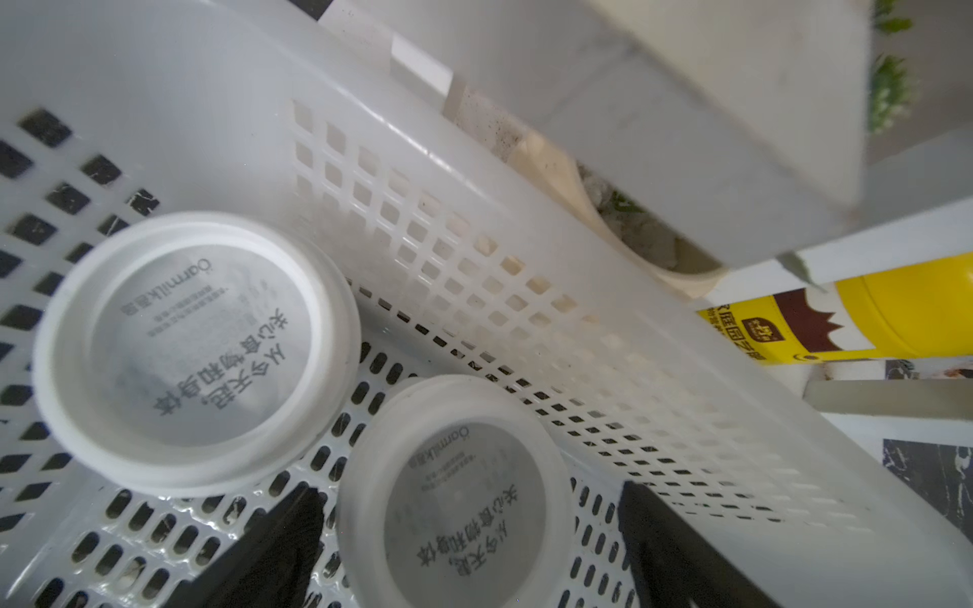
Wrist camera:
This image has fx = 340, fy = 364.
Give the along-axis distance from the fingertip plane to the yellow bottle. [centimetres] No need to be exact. 8cm more.
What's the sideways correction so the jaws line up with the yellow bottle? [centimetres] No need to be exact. 16cm right, roughly.
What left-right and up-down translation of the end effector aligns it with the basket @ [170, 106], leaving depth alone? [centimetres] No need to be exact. Move 9cm left and 9cm up.
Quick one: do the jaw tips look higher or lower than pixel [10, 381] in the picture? In the picture, the jaw tips appear lower than pixel [10, 381].
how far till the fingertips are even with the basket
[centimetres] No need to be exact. Roughly 6cm.
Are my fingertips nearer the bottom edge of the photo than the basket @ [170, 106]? Yes.
